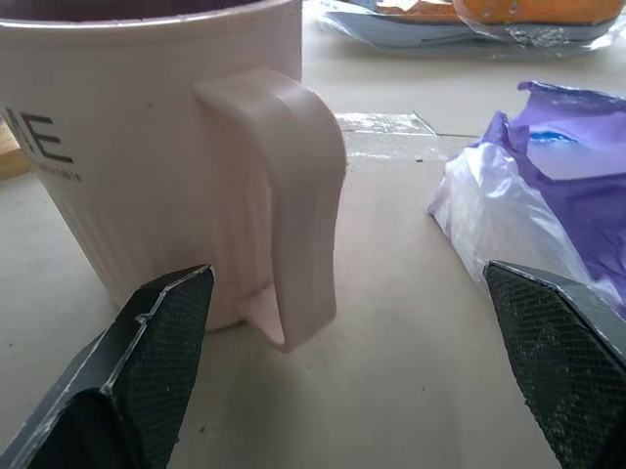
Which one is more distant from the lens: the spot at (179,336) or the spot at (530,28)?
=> the spot at (530,28)
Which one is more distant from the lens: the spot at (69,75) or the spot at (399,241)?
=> the spot at (399,241)
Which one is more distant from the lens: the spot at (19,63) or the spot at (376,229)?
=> the spot at (376,229)
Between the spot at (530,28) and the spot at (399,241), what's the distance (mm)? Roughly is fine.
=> 305 mm
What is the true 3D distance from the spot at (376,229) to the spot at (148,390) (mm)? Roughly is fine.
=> 116 mm
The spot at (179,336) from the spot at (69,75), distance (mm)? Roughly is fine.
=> 54 mm
